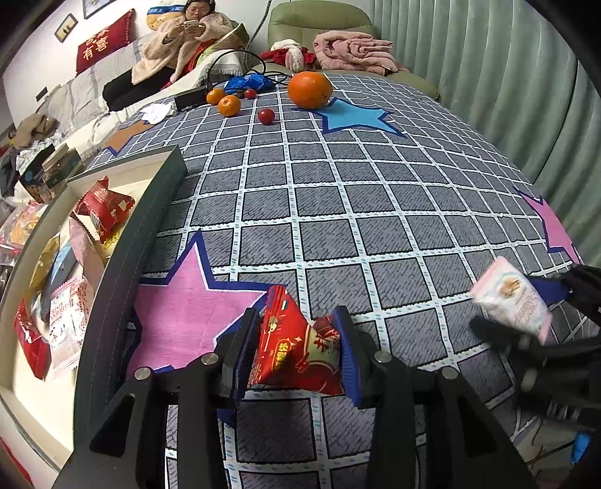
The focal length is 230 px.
The depth of point (188, 361) is 10.9 centimetres.
The 3D distance between point (188, 361) and point (407, 309) comes to 13.1 centimetres.
Relative to the camera, point (134, 108) sits at a depth of 85.1 centimetres.
The camera is separated from point (101, 271) by 12.0 centimetres.
Point (394, 300) appears at a camera distance of 13.0 centimetres.
By my estimate, point (407, 309) is 12.6 centimetres from the camera.
